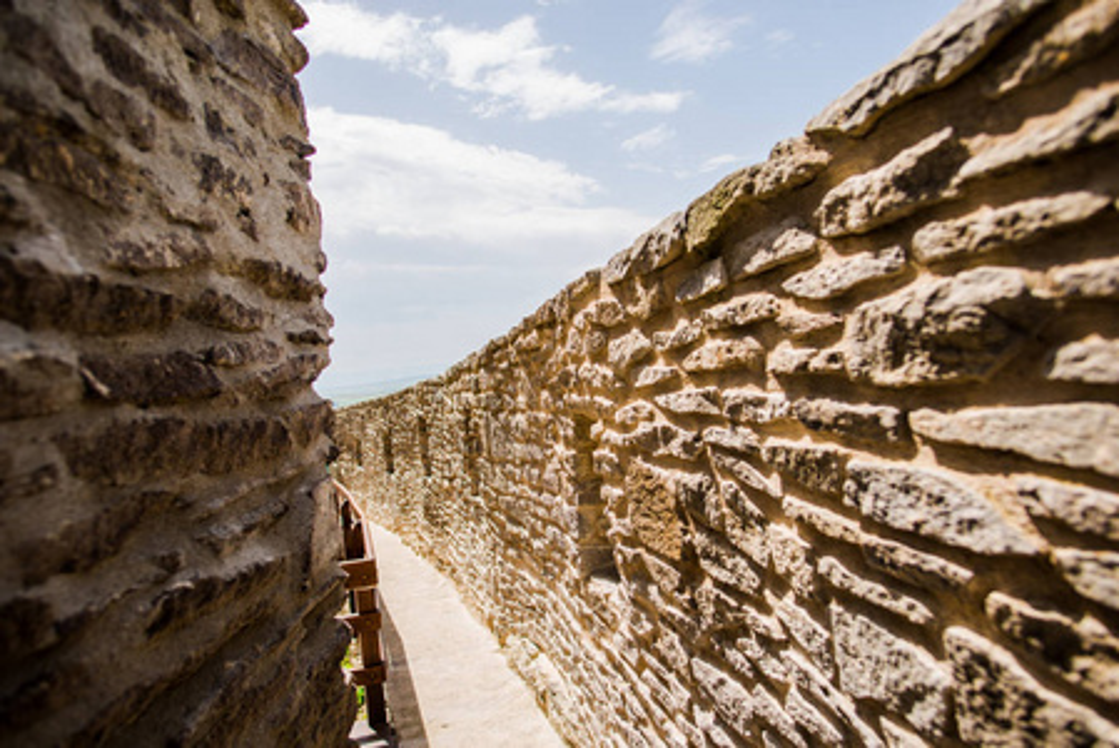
the limestone block at [943, 330] depth value:
98.3 cm
